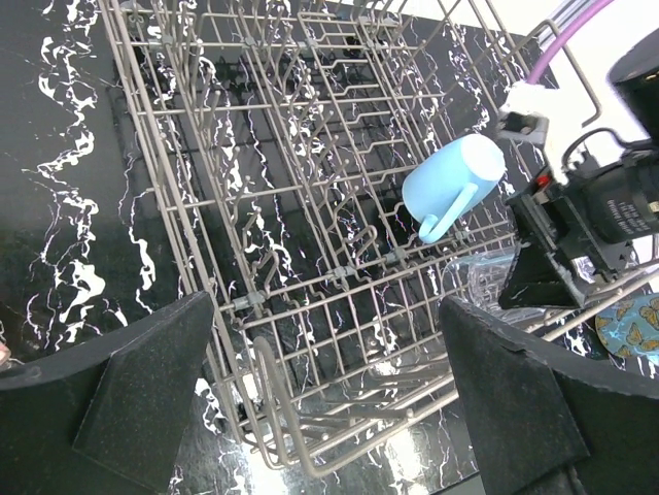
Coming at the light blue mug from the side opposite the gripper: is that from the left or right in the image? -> Right
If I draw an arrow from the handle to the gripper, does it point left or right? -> Left
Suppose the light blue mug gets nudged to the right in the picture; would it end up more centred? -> No
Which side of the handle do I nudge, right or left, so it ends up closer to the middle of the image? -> Right
